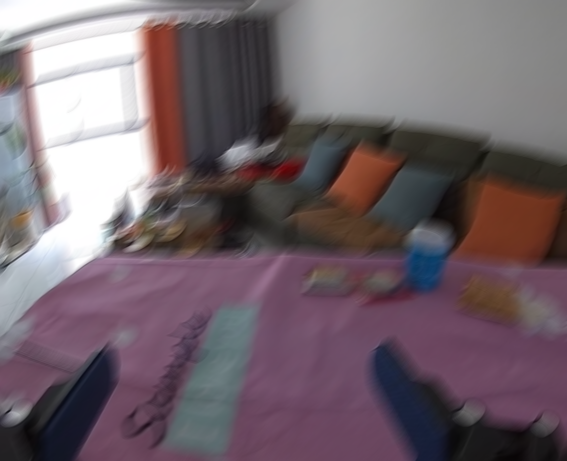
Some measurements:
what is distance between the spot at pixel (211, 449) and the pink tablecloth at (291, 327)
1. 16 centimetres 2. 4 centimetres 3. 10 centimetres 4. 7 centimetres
1.
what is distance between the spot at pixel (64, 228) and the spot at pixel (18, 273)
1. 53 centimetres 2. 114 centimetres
2.
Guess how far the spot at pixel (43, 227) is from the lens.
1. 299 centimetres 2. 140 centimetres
1.
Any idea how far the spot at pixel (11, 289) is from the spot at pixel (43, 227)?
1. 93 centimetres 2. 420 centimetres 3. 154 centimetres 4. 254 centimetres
3.
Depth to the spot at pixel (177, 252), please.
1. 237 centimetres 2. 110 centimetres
2.
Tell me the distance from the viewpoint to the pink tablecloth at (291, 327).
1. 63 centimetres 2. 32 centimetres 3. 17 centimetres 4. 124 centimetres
2.
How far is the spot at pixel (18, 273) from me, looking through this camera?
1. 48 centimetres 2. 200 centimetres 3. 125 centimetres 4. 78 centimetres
2.
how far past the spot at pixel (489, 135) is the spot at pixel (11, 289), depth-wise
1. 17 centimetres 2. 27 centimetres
2.
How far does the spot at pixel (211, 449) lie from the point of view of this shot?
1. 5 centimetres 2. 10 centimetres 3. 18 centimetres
3.
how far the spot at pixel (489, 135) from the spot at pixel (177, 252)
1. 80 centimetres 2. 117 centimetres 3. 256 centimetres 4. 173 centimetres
4.
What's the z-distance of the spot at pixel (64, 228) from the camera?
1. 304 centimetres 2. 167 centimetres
1.
